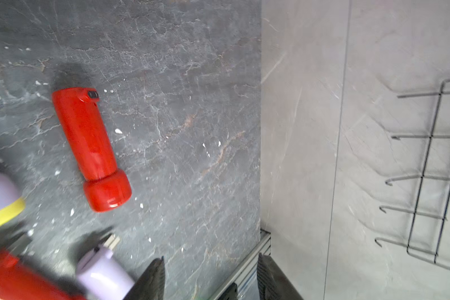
Operator: how far till the fingertips are even with the red flashlight
Use centimeters. Roughly is fine. Tell me briefly.
Robot: About 11 centimeters, forward only.
Operator: Camera view: the red flashlight left or right of the gripper? Tell me briefly.
Robot: From what I can see, left.
